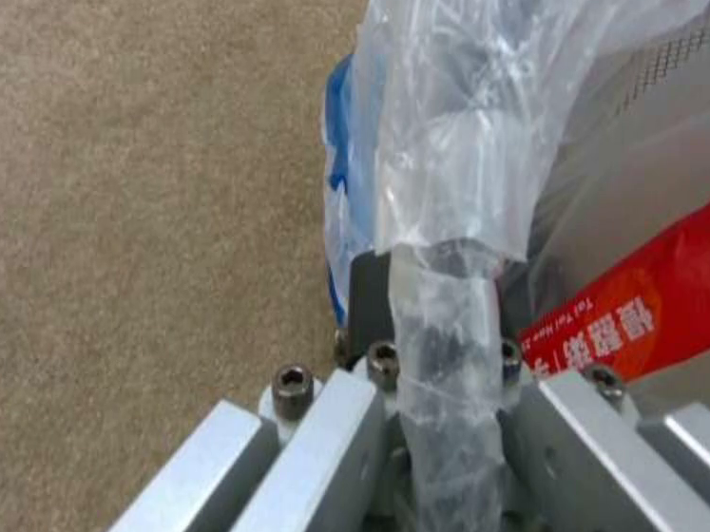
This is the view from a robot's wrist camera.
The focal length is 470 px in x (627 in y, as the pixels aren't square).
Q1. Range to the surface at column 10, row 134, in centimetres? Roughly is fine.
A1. 33

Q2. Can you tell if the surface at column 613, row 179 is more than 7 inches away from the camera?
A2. yes

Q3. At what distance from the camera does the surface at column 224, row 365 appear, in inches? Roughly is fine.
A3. 12

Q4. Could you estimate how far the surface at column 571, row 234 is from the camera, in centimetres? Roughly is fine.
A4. 25

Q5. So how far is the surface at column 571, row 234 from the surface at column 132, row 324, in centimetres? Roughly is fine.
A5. 28

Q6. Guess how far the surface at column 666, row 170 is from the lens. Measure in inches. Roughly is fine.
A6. 8

